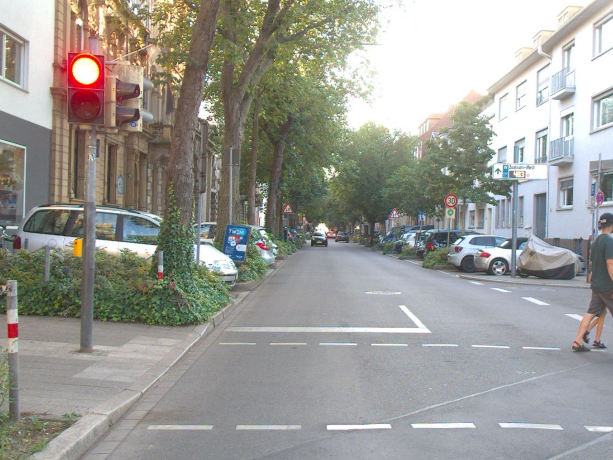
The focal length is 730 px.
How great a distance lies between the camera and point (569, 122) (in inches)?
1342

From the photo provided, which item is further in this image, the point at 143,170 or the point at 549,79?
the point at 549,79

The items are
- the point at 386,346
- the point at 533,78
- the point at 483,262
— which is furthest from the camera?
the point at 533,78

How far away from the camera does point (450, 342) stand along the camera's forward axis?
10.1 m

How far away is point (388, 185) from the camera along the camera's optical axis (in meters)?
65.1

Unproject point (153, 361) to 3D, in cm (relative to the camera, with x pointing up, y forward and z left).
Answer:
(-141, 829, 171)

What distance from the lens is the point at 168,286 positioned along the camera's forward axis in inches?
430

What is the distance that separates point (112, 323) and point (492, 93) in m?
42.3

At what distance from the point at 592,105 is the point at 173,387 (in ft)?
92.8

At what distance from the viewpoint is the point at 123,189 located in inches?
1221

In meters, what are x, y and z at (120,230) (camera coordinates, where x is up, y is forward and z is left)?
(0.00, 15.13, 3.78)

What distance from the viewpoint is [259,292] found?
17.7 m

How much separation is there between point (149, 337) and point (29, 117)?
13348 mm

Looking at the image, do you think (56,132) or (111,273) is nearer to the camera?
(111,273)

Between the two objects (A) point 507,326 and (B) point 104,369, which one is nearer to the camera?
(B) point 104,369

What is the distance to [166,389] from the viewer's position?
712cm

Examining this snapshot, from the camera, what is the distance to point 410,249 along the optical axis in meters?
42.9

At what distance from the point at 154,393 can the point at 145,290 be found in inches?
162

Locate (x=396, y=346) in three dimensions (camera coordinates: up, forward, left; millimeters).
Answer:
(-1458, 9571, -1179)

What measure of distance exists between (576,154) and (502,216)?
13810 millimetres

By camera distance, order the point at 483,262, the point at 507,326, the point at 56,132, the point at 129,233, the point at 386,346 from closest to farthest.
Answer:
the point at 386,346 → the point at 507,326 → the point at 129,233 → the point at 56,132 → the point at 483,262

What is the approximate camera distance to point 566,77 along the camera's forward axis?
33221mm

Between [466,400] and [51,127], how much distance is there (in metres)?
19.0
